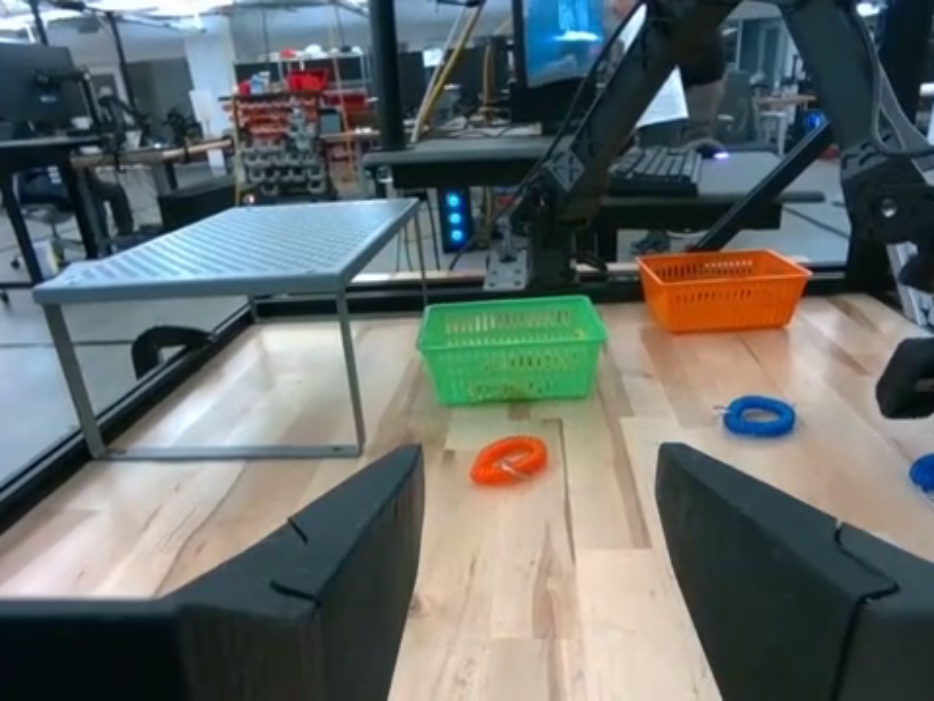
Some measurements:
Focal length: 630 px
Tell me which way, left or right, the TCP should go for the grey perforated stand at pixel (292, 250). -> My answer: left.
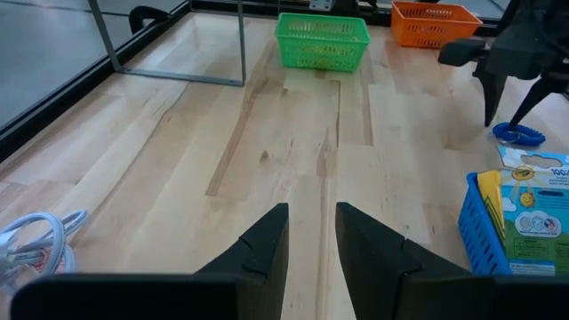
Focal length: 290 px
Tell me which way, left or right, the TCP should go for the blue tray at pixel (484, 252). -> My answer: right.
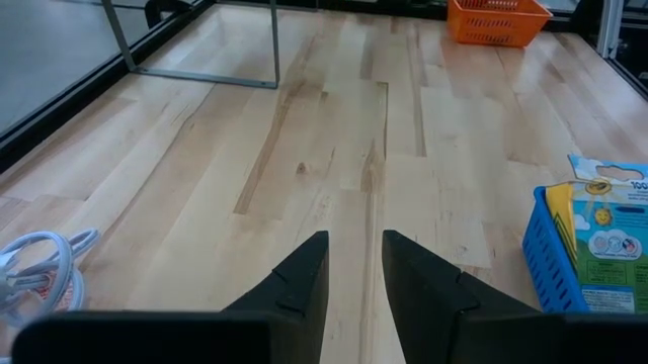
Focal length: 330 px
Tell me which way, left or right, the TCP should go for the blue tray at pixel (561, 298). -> My answer: right.
